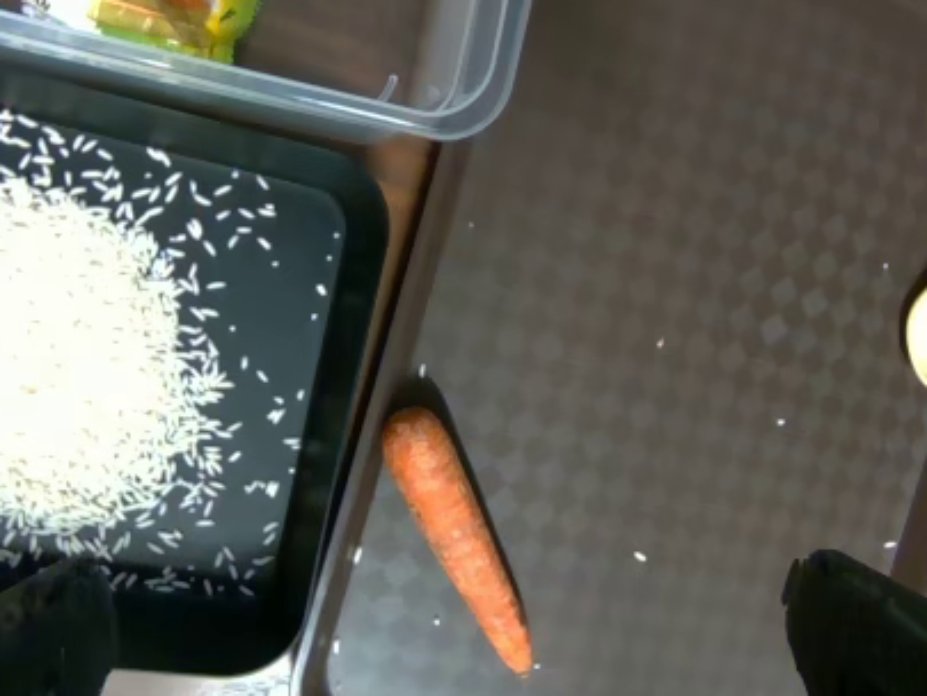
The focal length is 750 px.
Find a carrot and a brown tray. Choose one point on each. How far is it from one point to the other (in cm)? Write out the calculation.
Carrot: pixel (422, 456), depth ≈ 29.3 cm
Brown tray: pixel (680, 230), depth ≈ 32.8 cm
Difference across the image ≈ 14.7 cm
Depth difference = 32.8 − 29.3 = 3.5 cm
Distance = √(difference across the image² + depth difference²) = √(14.7² + 3.5²) = 15.1 cm
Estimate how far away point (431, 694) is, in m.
0.322
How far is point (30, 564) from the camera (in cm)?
27.6
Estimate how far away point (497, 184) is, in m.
0.306
